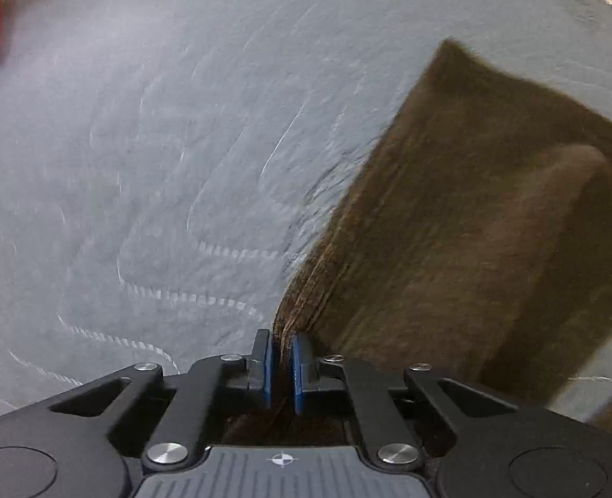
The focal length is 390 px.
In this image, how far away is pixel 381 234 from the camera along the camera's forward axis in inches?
7.06

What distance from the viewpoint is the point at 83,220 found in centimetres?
24.9

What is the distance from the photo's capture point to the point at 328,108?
26.9 centimetres

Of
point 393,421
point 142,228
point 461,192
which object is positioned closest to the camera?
point 393,421

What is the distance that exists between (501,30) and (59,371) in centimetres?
46.1

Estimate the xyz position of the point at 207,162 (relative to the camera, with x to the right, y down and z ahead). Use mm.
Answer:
(-68, -60, 258)

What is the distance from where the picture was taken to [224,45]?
336 mm

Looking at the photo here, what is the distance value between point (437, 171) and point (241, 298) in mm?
124

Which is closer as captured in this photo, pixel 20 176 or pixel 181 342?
pixel 181 342

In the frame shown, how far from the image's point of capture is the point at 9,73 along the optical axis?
43.4 cm

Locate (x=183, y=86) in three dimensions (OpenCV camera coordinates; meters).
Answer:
(-0.106, -0.143, 0.310)

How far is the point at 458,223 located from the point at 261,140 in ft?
0.48

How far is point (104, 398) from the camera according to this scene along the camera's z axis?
76mm

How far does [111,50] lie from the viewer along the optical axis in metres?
0.38

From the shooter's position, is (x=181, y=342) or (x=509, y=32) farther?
(x=509, y=32)

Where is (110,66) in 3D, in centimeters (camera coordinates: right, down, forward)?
(-21.4, -20.4, 35.9)

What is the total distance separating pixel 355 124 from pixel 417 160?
7.4cm

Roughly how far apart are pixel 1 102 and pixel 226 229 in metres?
0.45

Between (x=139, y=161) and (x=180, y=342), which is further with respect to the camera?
(x=139, y=161)

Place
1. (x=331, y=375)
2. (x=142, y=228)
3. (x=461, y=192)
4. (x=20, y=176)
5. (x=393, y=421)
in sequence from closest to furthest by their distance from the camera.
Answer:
1. (x=393, y=421)
2. (x=331, y=375)
3. (x=461, y=192)
4. (x=142, y=228)
5. (x=20, y=176)

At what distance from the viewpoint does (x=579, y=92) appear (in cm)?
25.4

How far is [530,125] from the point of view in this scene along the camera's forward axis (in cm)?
20.8

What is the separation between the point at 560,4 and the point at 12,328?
25.29 inches
